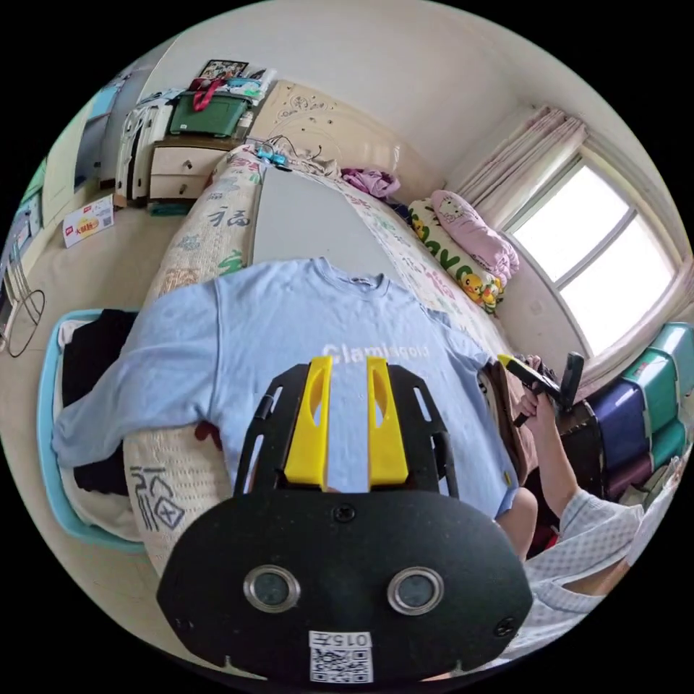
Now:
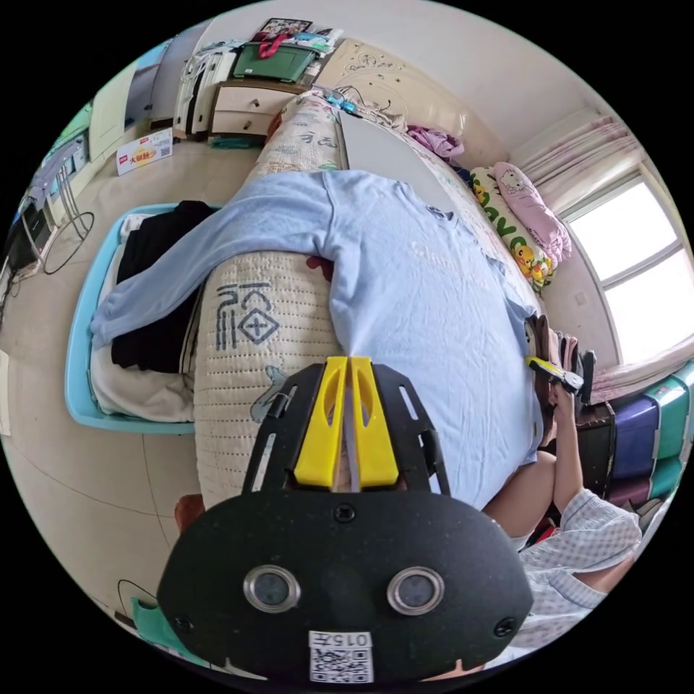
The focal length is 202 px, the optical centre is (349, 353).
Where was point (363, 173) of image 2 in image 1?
[263, 266]
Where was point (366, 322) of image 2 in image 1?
hidden
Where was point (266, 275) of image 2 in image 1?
[161, 458]
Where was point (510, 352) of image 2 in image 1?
[464, 422]
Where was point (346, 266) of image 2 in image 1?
[232, 436]
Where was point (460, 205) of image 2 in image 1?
[396, 253]
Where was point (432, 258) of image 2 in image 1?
[351, 361]
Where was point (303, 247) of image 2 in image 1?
[187, 419]
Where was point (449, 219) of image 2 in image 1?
[378, 285]
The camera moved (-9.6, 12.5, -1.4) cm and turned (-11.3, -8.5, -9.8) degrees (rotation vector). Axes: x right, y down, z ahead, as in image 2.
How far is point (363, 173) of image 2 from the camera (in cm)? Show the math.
Same point in image 1: (263, 266)
Lens distortion: too large to triangulate
Estimated depth ≈ 30.4 cm
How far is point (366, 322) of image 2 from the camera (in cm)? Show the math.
Same point in image 1: hidden, so can't triangulate
Estimated depth ≈ 20.9 cm
